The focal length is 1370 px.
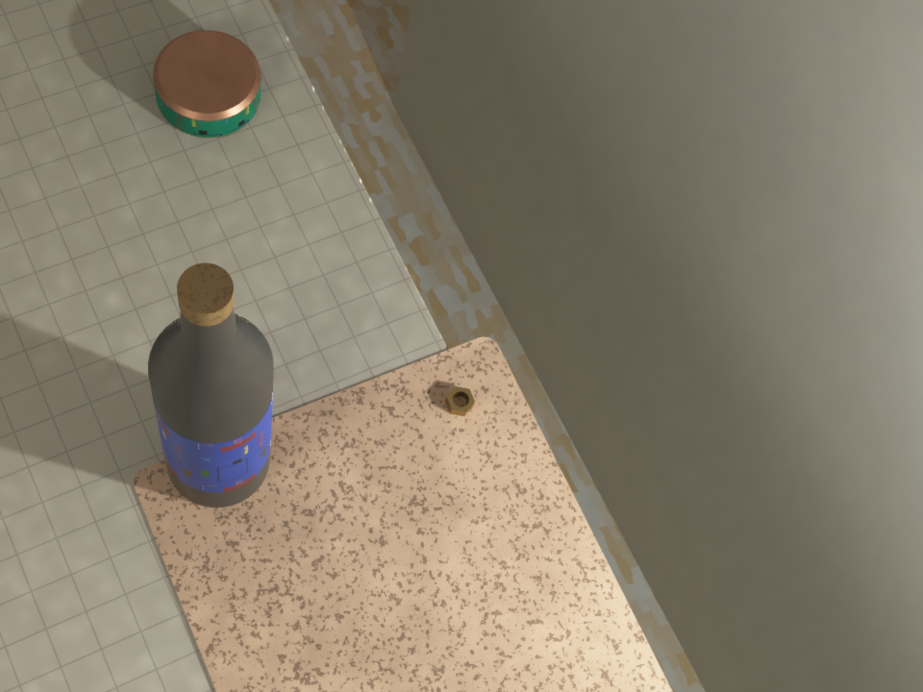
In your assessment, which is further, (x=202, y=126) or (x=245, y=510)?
(x=202, y=126)

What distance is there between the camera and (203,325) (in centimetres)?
74.4

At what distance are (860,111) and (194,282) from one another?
591 millimetres

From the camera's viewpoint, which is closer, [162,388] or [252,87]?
[162,388]

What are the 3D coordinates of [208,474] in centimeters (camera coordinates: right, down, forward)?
(-17.0, 8.6, 92.0)

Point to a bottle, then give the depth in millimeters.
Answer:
[212,393], 808 millimeters

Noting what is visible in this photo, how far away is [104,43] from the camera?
1.131 metres

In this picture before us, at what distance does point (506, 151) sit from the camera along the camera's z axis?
1.784 metres

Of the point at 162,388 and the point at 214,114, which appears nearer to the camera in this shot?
the point at 162,388

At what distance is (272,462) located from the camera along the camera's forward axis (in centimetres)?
101.5

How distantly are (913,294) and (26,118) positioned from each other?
0.725 m

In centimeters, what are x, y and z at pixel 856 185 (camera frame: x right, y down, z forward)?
(32.2, -13.1, 111.9)

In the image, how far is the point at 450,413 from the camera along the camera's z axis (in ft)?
3.440

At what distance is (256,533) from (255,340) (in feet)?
0.722

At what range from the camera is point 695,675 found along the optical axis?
6.122ft

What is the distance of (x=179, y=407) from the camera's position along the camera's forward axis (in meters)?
0.819

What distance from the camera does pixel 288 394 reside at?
103.9 cm

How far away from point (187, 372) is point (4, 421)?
0.886 ft
